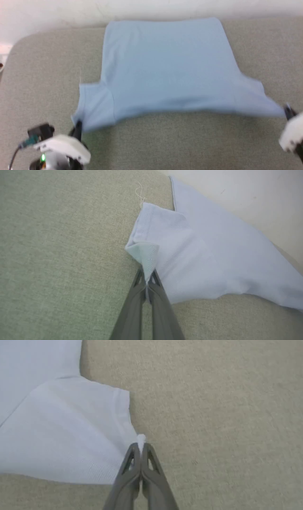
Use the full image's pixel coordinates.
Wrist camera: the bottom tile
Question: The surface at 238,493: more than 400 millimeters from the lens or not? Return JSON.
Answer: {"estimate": false}

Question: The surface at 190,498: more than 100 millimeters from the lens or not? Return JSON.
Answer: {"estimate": true}

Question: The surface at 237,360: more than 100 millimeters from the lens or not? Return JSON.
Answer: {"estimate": true}

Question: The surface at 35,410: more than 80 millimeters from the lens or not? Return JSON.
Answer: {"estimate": true}

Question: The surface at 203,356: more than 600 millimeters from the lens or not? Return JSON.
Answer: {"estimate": false}

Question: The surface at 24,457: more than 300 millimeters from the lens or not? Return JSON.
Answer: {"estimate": false}

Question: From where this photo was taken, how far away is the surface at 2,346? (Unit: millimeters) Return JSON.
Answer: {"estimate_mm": 251}

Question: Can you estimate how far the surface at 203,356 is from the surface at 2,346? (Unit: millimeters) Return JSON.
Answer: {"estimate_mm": 323}

